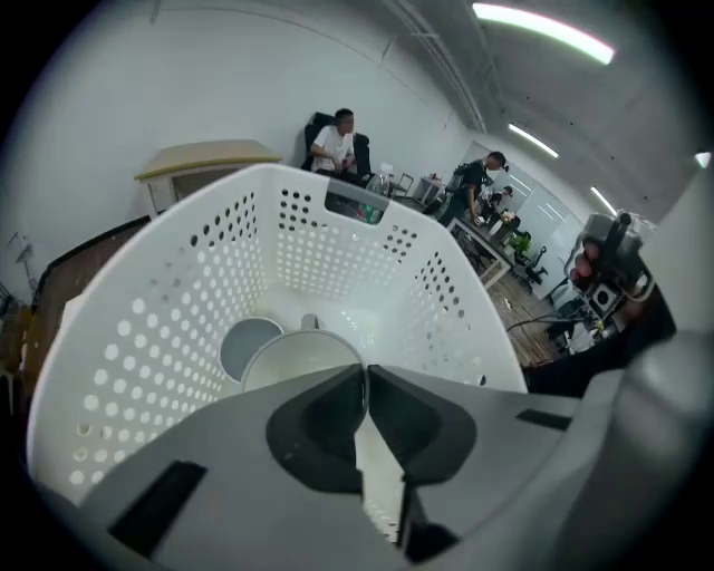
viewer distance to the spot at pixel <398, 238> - 23.2 cm
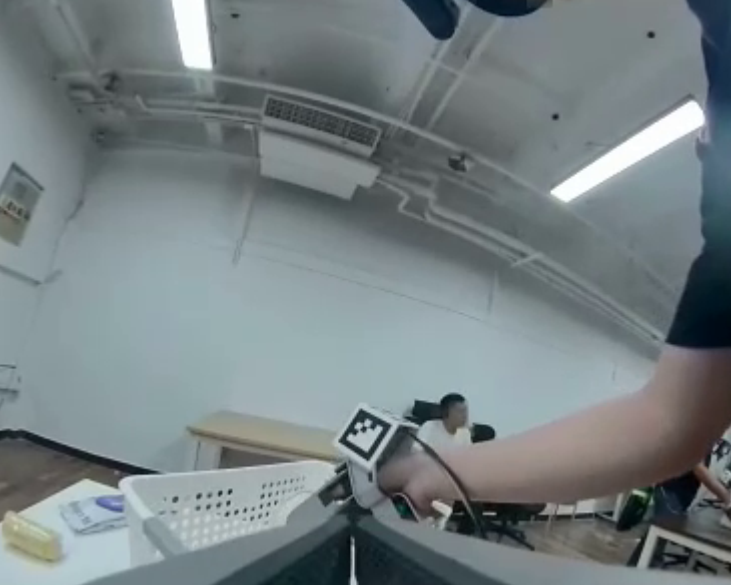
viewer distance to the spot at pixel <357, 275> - 292.1 cm
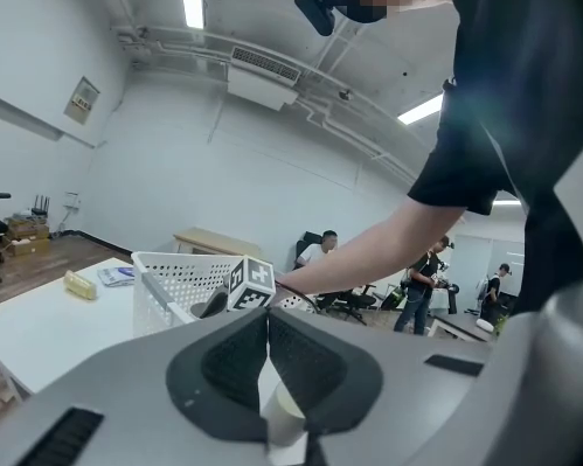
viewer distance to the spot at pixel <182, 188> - 223.0 cm
